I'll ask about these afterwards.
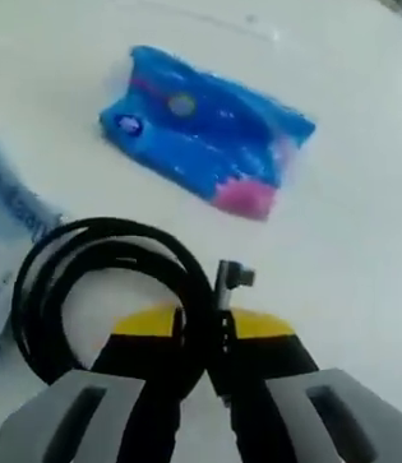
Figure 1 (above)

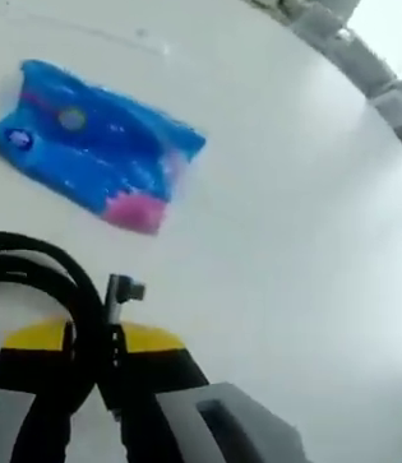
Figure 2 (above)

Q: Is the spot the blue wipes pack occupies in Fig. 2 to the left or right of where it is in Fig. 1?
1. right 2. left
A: 2
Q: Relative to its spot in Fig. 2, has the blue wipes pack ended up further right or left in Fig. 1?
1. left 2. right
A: 2
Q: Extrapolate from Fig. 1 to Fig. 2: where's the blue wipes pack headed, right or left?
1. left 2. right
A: 1
